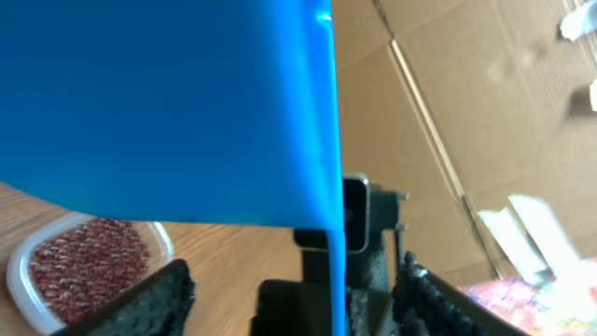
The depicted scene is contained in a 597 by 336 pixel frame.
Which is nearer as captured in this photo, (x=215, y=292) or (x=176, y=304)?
(x=176, y=304)

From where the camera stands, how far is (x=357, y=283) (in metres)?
0.160

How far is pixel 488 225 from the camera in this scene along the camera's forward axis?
0.677 metres

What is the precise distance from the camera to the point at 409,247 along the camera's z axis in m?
0.746

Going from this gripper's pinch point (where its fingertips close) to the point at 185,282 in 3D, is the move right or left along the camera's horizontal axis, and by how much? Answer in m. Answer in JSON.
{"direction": "left", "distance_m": 0.033}

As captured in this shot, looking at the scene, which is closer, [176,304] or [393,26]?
[176,304]

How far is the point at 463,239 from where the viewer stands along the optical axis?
702 mm

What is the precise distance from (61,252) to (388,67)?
0.639 m

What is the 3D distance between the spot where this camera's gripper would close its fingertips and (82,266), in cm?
34.2

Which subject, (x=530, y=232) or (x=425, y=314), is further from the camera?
(x=530, y=232)

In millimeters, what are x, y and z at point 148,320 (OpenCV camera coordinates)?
(-35, 36, 71)

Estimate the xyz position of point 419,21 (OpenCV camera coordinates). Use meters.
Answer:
(0.246, -0.301, 0.617)

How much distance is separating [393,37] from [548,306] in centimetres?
70.7

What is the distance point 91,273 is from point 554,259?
856 mm

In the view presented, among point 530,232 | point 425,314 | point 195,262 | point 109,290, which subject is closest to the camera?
point 425,314

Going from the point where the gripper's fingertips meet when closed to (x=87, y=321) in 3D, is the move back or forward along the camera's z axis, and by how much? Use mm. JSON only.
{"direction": "back", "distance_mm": 37}

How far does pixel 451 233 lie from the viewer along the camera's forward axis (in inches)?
27.83

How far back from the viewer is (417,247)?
2.429 ft

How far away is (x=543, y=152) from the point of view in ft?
1.986

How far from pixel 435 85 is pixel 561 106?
232 millimetres

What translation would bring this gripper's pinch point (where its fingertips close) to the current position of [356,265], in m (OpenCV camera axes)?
(0.033, 0.020, 0.071)

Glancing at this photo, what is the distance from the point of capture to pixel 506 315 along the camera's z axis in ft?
2.384

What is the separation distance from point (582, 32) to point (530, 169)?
0.857 feet

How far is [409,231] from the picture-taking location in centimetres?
73.5

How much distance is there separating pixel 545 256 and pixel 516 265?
0.195 ft

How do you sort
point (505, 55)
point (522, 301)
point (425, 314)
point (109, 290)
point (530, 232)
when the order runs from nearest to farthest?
point (425, 314) < point (109, 290) < point (505, 55) < point (530, 232) < point (522, 301)

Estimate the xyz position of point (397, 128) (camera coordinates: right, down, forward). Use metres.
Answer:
(0.221, -0.090, 0.681)
